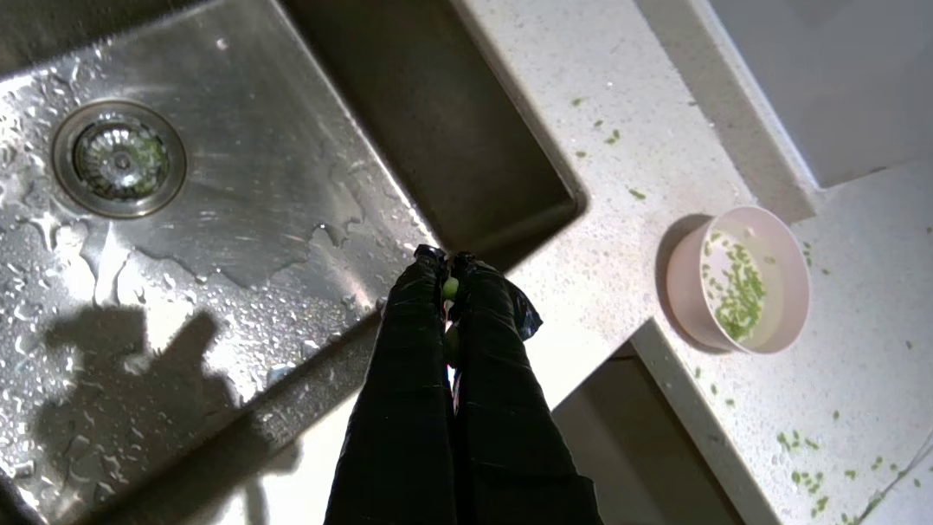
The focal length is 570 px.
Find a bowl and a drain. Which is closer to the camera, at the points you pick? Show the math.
Bowl: at (739, 278), depth ≈ 47.9 cm
Drain: at (116, 144), depth ≈ 54.8 cm
Compare the depths: 47.9 < 54.8
Closer to the camera: bowl
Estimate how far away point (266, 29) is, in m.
0.608
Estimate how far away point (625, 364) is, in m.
0.536
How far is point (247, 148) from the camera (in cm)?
59.2
